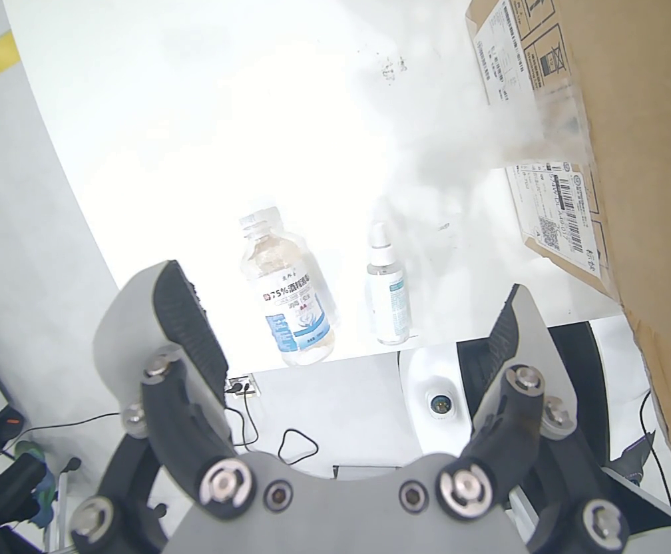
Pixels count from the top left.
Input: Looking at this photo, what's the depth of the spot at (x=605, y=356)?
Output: roughly 65.4 cm
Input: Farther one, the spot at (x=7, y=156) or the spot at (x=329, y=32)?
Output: the spot at (x=7, y=156)
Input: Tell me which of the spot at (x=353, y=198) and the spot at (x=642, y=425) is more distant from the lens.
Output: the spot at (x=642, y=425)
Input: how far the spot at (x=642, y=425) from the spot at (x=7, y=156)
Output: roughly 215.2 cm
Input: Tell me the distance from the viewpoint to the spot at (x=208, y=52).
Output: roughly 31.8 cm
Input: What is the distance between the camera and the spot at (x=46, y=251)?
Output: roughly 120.2 cm
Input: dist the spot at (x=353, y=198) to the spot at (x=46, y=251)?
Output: roughly 141.1 cm
